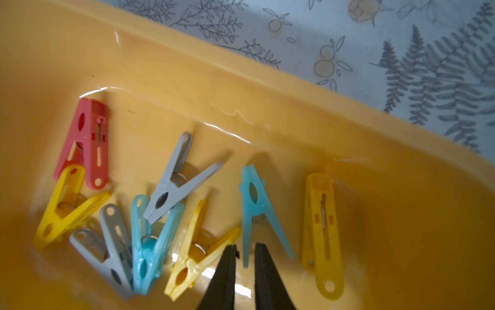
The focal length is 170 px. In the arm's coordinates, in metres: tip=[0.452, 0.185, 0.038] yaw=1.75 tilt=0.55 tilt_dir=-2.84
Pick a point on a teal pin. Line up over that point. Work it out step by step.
Teal pin: pixel (254, 212)
Where the gripper would land: (246, 254)
Gap right in the picture ≈ 0.004 m
Gap up in the picture ≈ 0.020 m
Picture right, in the arm's axes = (cos(yaw), sin(yaw)) = (cos(1.75), sin(1.75)) = (-0.178, 0.984)
Picture up, in the arm's axes = (-sin(yaw), cos(yaw)) = (-0.984, -0.178)
Move = gap right · picture right + gap up · picture up = 0.004 · (-0.178, 0.984) + 0.020 · (-0.984, -0.178) = (-0.020, 0.000) m
Target = tip + move = (0.452, 0.185) + (-0.020, 0.000) = (0.432, 0.185) m
Length of the move = √((-0.020)² + 0.000²) = 0.02000 m
Lined up already (within 0.02 m)? 0.02000 ≥ 0.02, so no
